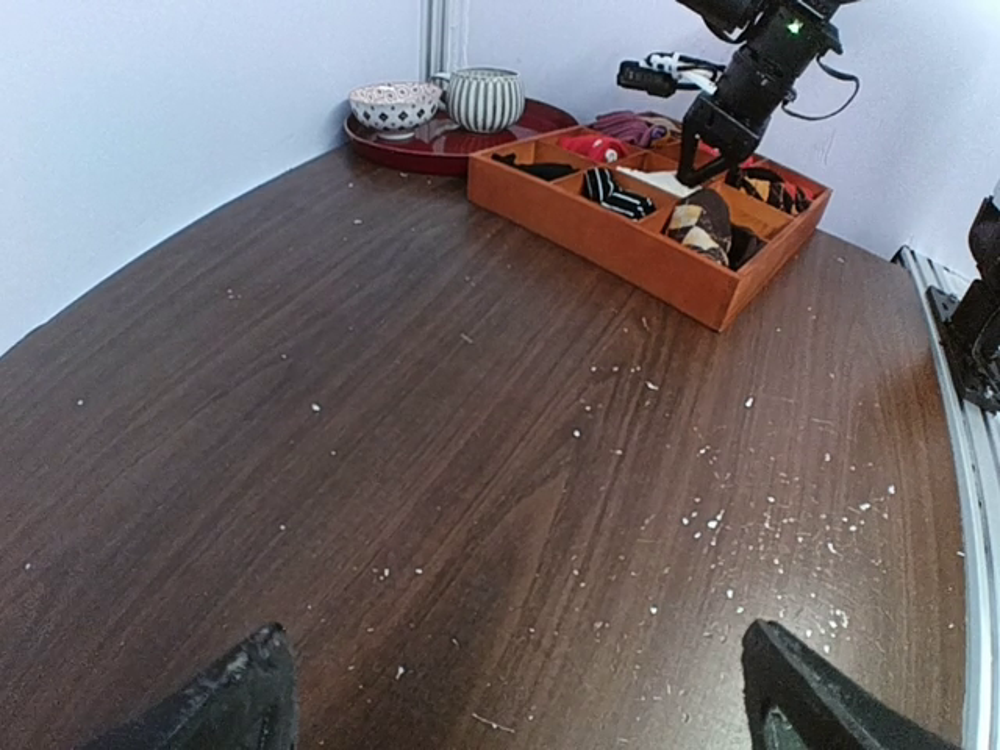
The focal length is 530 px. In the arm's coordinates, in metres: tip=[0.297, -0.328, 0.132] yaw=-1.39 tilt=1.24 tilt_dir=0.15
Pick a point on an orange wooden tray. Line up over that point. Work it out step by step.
Orange wooden tray: pixel (713, 292)
Going straight down, the gripper lands at: (499, 741)
Error right in the image ≈ 0.146 m
Error up in the image ≈ 0.276 m
Image right, in the arm's axes = (cos(yaw), sin(yaw)) = (cos(-1.39), sin(-1.39)) = (0.180, -0.984)
Image up, in the arm's axes = (-sin(yaw), cos(yaw)) = (0.984, 0.180)
Move = error right × image right + error up × image up = 0.146 × (0.180, -0.984) + 0.276 × (0.984, 0.180) = (0.298, -0.094) m
Target = tip + move = (0.297, -0.328) + (0.298, -0.094) = (0.595, -0.422) m
Distance to move = √(0.298² + (-0.094)²) = 0.312 m
Lined up already (within 0.02 m)? 0.312 ≥ 0.02, so no
